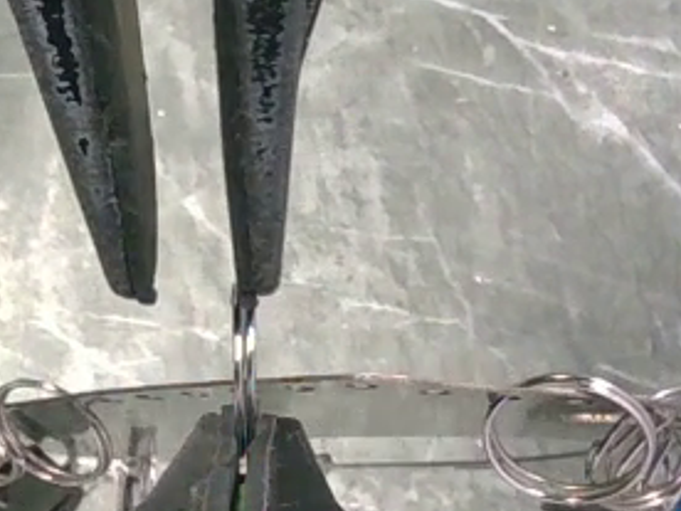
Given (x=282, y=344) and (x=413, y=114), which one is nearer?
(x=282, y=344)

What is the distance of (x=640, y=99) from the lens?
1.470ft

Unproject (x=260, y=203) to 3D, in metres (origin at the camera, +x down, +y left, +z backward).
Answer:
(-0.006, 0.009, -0.117)

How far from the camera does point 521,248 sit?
1.408 ft

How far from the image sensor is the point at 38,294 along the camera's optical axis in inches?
16.33

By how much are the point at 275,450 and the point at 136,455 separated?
0.946 ft

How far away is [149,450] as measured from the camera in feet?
1.314

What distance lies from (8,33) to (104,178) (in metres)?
0.360

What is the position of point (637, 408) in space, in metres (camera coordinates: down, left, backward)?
(0.058, -0.111, -0.406)

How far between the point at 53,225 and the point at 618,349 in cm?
22.7

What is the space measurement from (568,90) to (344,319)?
0.134 meters

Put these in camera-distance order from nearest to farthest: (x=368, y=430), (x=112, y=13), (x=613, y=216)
(x=112, y=13), (x=368, y=430), (x=613, y=216)

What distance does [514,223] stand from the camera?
432 millimetres

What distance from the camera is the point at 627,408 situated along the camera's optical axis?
405 mm

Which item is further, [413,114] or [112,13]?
[413,114]

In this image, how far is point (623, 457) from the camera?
1.327 feet

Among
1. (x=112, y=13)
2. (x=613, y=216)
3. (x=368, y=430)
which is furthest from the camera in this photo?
(x=613, y=216)

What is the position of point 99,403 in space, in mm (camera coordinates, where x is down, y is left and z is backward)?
(56, 92, -401)

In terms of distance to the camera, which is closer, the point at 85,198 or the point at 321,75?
the point at 85,198

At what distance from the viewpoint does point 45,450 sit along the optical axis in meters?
0.397

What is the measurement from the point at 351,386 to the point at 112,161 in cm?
30.1

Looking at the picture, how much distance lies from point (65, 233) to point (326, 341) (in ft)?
0.369

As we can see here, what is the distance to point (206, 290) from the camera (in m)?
0.419
